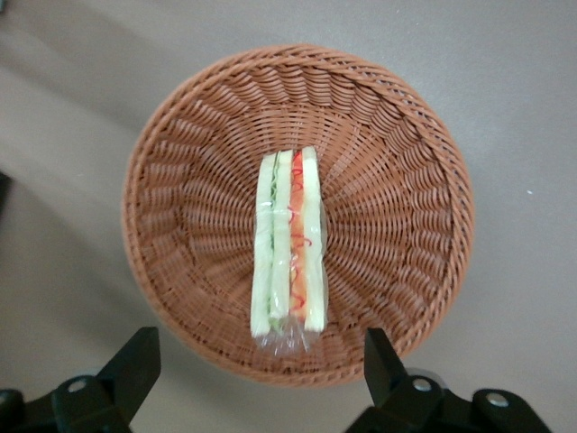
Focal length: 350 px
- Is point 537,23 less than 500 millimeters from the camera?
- yes
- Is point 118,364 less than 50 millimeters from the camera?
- no
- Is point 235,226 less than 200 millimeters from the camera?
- no
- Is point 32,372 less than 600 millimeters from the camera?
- yes
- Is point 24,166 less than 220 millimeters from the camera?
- no
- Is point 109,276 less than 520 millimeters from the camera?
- yes
